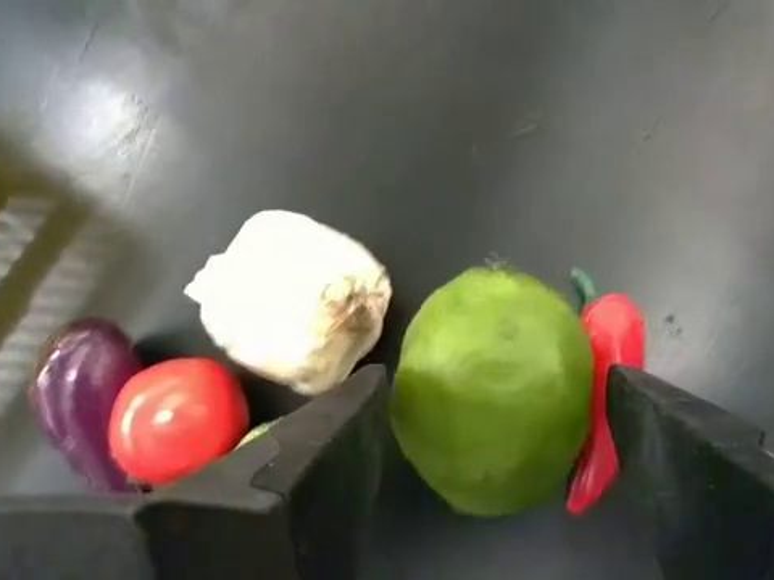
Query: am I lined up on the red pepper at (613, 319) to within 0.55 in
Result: no
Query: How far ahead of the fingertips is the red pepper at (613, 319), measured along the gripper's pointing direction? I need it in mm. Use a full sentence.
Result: The approach-axis offset between the TCP and the red pepper at (613, 319) is 22 mm.
